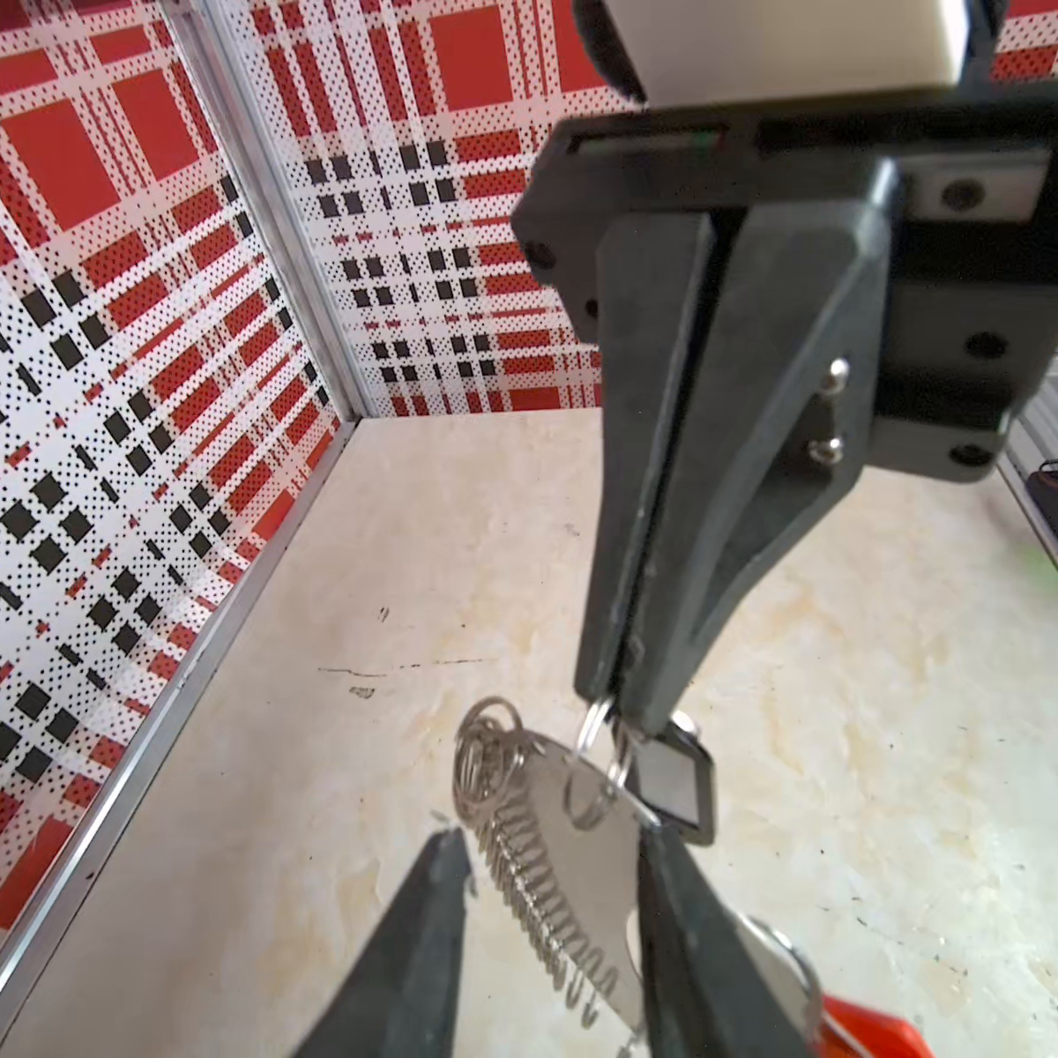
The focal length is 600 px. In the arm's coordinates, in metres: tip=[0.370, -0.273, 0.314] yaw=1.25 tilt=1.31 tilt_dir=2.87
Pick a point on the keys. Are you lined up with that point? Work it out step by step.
Keys: pixel (675, 787)
Spot straight below the gripper: (569, 916)
Offset right in the image: about 0.023 m
Offset up in the image: about 0.018 m
Image right, in the arm's axes = (cos(yaw), sin(yaw)) = (cos(1.25), sin(1.25)) = (0.315, 0.949)
Image up, in the arm's axes = (-sin(yaw), cos(yaw)) = (-0.949, 0.315)
Move = offset right * image right + offset up * image up = 0.023 * (0.315, 0.949) + 0.018 * (-0.949, 0.315) = (-0.010, 0.027) m
New position = tip + move = (0.370, -0.273) + (-0.010, 0.027) = (0.360, -0.246) m
Distance to move = sqrt((-0.010)^2 + 0.027^2) = 0.029 m
Lined up (within 0.02 m)? 0.029 >= 0.02, so no
